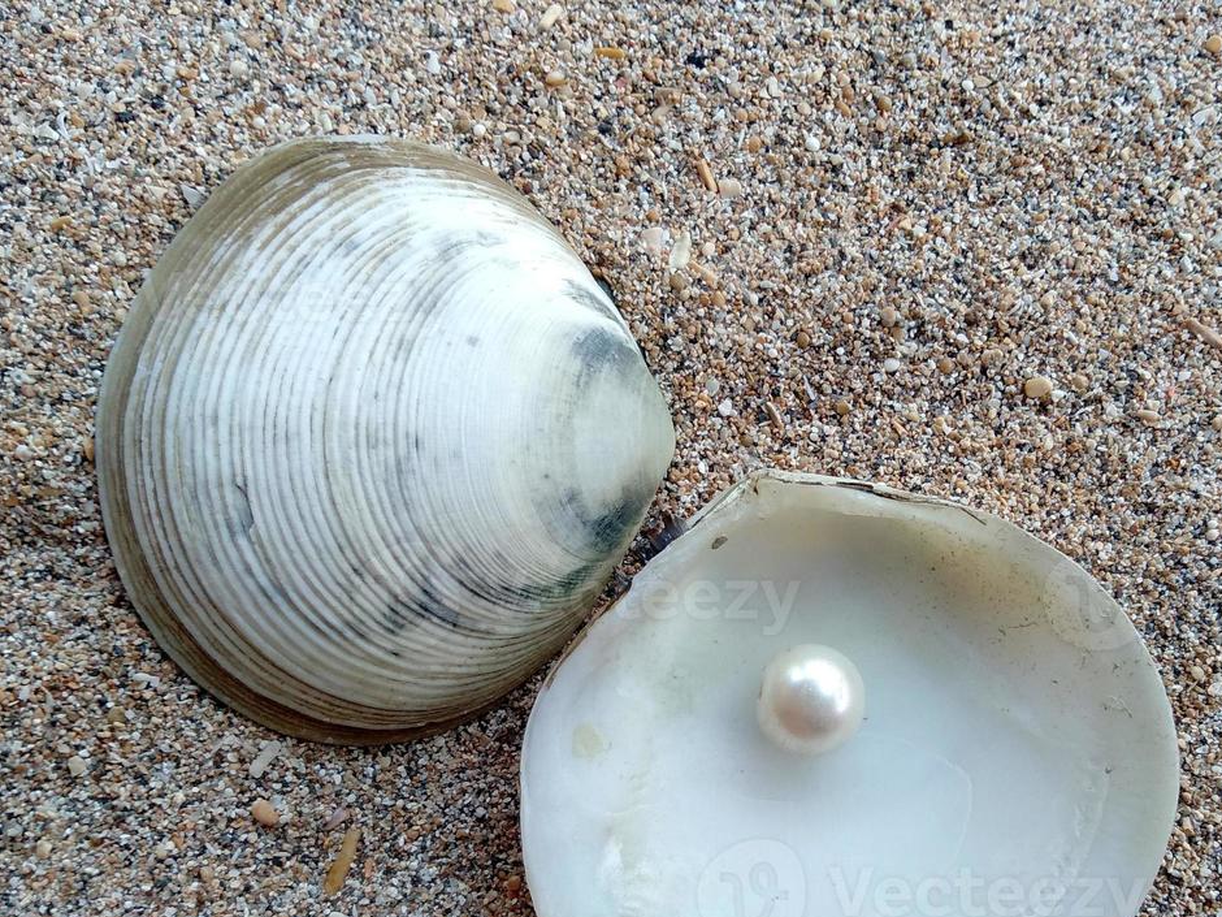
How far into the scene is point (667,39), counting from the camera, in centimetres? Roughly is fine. 11 cm
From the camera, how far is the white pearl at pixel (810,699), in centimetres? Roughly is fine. 10 cm
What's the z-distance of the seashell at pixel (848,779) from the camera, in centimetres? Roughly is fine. 11 cm
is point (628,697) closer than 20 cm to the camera yes
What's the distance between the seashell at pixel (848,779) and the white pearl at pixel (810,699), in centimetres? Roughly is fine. 1 cm
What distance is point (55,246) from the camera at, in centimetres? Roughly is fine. 10 cm
